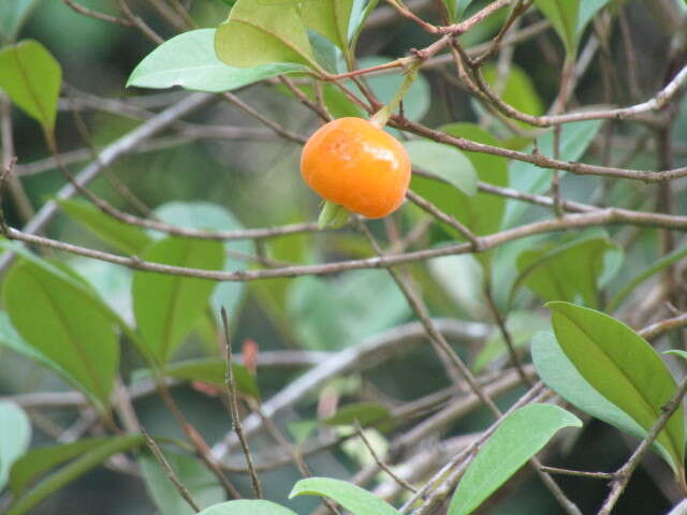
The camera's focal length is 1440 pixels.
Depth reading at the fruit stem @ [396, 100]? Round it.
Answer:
0.33 metres
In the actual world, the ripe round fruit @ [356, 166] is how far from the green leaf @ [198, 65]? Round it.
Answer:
0.06 metres
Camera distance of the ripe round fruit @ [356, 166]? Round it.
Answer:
0.32 metres
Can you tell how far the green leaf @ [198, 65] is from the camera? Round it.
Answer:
0.35 metres
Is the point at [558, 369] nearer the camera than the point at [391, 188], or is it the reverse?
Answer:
The point at [391, 188]
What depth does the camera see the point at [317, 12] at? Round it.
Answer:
0.35 metres
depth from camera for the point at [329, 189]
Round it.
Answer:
0.32 metres
